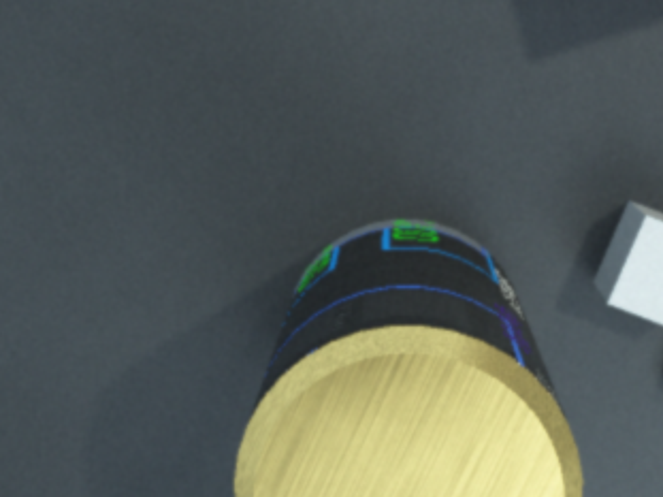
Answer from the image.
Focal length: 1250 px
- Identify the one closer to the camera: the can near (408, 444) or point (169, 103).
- The can near (408, 444)
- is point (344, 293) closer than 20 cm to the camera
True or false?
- False
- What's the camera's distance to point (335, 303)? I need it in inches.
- 10 in
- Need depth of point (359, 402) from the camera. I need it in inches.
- 9 in
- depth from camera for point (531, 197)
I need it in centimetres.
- 34 cm
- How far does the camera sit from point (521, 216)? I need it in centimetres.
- 34 cm
